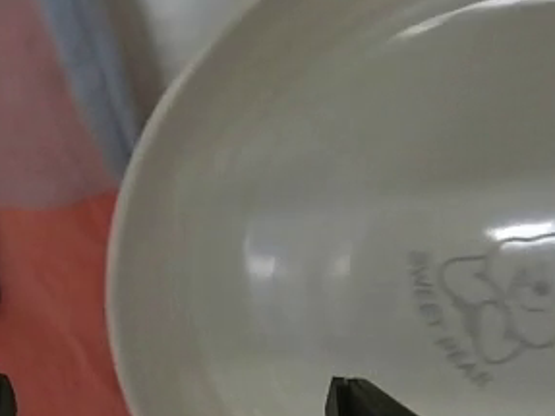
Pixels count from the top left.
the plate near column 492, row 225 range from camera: 19.1 cm.
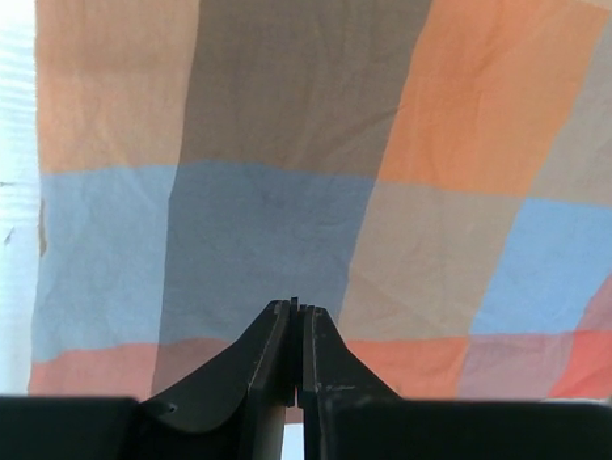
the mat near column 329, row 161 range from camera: 25.1 cm.
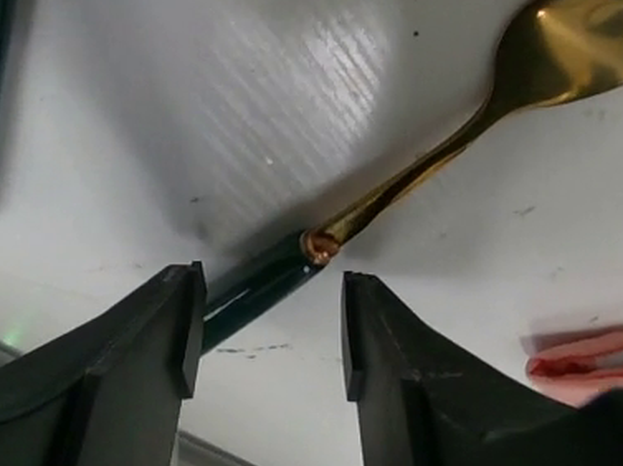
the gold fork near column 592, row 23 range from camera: 9.3 cm.
